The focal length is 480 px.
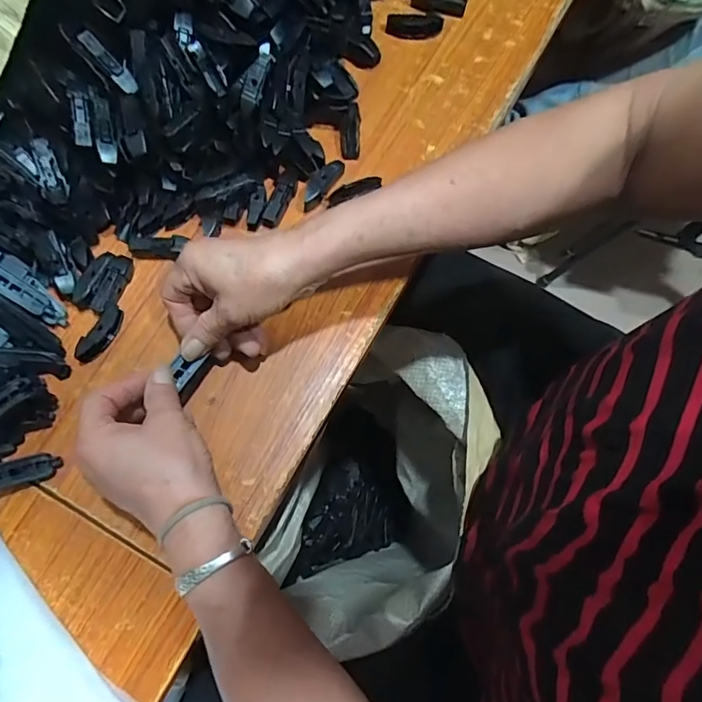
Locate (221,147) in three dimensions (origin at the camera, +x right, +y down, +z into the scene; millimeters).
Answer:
(-107, -162, 401)

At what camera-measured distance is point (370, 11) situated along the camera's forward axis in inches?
19.32

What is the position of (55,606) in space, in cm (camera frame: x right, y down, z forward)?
(-21.5, 18.6, 31.6)

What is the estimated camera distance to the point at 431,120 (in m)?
0.471

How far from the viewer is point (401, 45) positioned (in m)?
0.499

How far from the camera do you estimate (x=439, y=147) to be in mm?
464

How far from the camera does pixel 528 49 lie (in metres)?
0.503

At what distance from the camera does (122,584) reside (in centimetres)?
32.6

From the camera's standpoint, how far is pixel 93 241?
410 mm

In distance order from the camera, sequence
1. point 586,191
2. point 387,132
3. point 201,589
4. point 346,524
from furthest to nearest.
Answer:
point 346,524, point 387,132, point 586,191, point 201,589

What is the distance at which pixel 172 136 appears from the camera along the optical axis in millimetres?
389

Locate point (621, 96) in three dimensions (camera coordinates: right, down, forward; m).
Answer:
(0.157, -0.146, 0.308)

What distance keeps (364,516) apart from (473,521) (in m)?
0.410

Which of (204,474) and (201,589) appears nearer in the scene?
(201,589)

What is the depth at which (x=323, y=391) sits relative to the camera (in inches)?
15.14

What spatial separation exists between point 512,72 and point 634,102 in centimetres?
22.8

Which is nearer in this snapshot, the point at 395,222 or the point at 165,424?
the point at 165,424

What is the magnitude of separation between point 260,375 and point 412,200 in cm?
17.4

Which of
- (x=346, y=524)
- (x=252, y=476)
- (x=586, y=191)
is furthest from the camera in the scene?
(x=346, y=524)

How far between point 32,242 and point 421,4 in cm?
42.4

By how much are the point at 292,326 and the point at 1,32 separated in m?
0.286

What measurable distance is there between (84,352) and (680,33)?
78.4 cm

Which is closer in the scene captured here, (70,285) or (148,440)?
(148,440)
